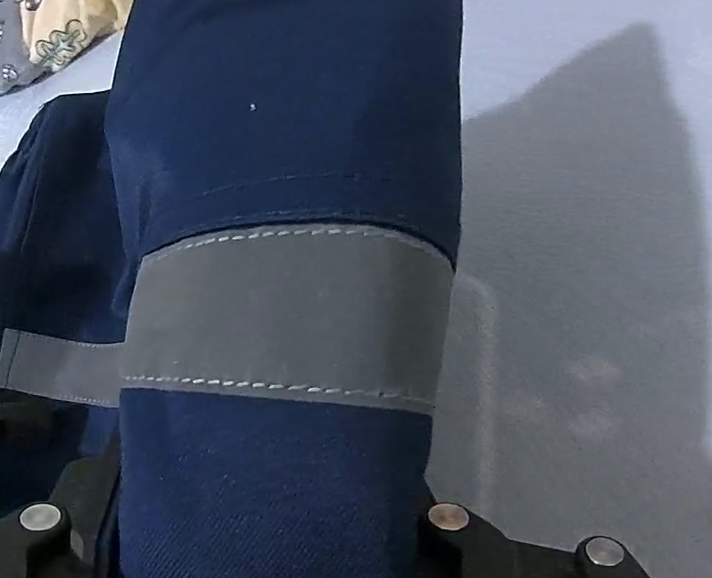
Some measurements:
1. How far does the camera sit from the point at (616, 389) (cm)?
Along the camera's viewing axis, the point at (616, 389) is 20.4 cm out.
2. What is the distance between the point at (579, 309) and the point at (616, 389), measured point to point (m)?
The point at (579, 309) and the point at (616, 389) sit about 0.040 m from each other.
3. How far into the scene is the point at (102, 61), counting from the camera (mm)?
The point at (102, 61) lies at roughly 656 mm from the camera.
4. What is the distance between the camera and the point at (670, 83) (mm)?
Along the camera's viewing axis, the point at (670, 83) is 263 mm out.
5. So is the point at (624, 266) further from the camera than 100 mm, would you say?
yes
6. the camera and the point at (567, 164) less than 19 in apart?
yes
